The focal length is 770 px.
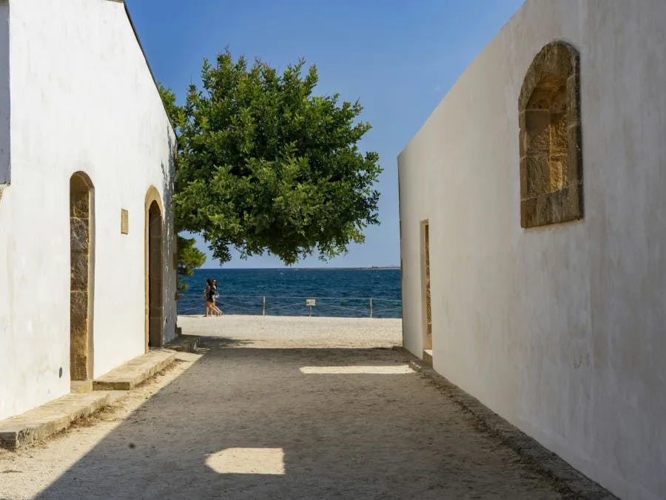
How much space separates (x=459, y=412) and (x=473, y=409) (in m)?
0.19

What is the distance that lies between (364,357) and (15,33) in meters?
8.15

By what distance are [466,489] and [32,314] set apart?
14.7ft

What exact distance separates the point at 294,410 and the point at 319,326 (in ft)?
40.5

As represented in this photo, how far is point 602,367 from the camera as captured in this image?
4.91 m

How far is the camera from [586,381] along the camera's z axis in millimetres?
5191

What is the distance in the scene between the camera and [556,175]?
6.42 metres

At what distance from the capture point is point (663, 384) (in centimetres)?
407

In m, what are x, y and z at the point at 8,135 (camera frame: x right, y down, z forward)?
(-2.91, -1.03, 6.82)

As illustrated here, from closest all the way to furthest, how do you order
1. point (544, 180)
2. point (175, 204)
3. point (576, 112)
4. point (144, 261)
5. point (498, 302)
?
point (576, 112), point (544, 180), point (498, 302), point (144, 261), point (175, 204)

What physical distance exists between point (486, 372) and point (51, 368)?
4.47 m

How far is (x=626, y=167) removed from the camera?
14.8ft

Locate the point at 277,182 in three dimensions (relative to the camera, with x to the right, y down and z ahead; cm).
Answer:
(-99, -120, 1376)

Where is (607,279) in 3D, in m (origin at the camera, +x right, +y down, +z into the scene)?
(1.69, 0.18, 4.81)

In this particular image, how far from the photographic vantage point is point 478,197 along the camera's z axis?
327 inches

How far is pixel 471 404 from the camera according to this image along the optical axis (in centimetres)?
805

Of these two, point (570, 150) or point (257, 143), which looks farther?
point (257, 143)

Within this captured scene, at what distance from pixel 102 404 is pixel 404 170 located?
7.87 metres

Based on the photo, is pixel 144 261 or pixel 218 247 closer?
pixel 144 261

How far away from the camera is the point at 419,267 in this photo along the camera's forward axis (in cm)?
1272

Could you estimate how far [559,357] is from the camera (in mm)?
5733

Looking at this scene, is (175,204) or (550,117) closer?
(550,117)

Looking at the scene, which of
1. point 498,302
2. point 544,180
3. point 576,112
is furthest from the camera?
point 498,302
